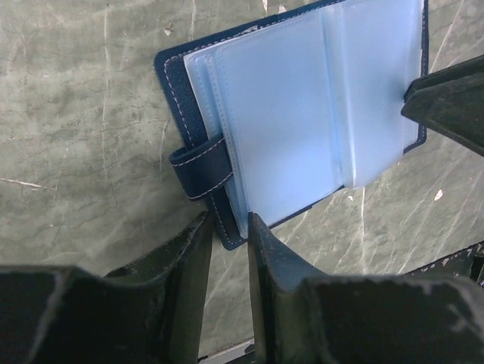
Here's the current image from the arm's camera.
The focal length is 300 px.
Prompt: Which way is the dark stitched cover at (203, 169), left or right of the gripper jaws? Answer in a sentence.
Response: In the photo, the dark stitched cover at (203, 169) is found to the left of the gripper.

